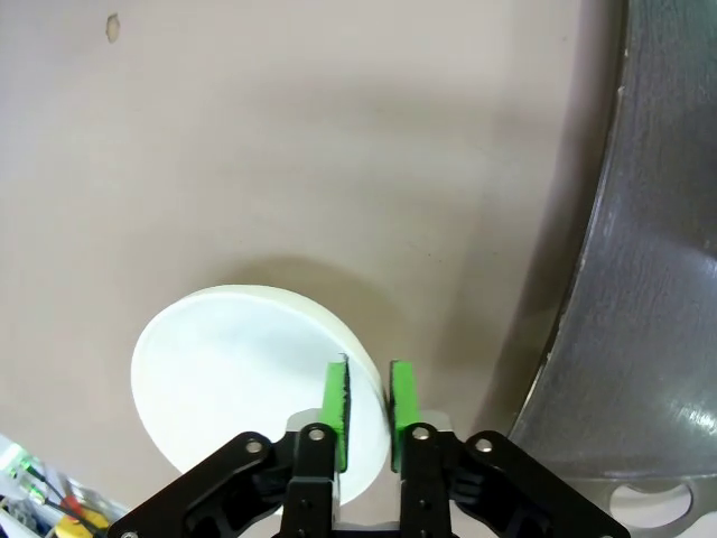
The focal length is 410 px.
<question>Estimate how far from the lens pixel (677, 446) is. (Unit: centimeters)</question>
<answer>I'd say 18.7 centimeters.</answer>
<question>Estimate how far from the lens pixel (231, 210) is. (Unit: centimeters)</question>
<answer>I'd say 17.6 centimeters.</answer>
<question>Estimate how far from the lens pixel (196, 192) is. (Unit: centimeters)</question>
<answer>I'd say 17.5 centimeters.</answer>
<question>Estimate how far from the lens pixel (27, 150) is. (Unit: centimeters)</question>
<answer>I'd say 17.7 centimeters.</answer>
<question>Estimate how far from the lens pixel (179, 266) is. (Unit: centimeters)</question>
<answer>I'd say 18.8 centimeters.</answer>
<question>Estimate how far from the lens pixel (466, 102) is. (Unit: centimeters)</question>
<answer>I'd say 15.1 centimeters.</answer>
